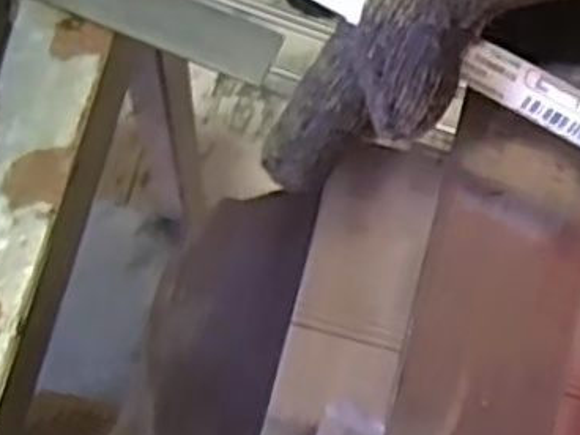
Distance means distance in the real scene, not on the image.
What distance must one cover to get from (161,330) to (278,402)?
0.059 m

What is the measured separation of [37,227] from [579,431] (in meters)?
0.200

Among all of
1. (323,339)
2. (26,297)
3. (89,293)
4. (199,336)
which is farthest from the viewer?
(89,293)

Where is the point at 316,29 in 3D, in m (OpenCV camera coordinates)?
(0.027, -0.198, 1.019)

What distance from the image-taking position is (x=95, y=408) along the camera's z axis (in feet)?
2.254

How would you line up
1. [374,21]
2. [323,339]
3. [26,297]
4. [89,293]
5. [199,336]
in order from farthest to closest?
[89,293]
[26,297]
[199,336]
[323,339]
[374,21]

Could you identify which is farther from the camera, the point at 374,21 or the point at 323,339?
the point at 323,339

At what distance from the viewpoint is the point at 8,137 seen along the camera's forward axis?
361 millimetres

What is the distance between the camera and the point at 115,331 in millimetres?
727

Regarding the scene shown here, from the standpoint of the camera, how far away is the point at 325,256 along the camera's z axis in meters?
0.259

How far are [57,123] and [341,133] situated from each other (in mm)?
152

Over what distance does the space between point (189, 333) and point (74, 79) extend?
0.455 feet

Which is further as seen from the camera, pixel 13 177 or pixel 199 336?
pixel 13 177

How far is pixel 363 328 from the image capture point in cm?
25.5

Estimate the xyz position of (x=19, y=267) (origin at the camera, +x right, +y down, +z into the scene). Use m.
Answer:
(-0.099, 0.018, 0.342)

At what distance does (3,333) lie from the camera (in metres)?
0.332

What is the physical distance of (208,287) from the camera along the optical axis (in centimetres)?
27.8

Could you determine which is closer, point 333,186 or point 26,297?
point 333,186

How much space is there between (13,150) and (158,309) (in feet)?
0.349

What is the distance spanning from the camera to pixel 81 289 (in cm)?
73.2

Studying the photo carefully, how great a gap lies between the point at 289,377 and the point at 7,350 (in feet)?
0.427

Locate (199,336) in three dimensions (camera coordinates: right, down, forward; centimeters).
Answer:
(-2.7, 3.5, 27.8)

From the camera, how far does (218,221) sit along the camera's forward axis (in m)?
0.302
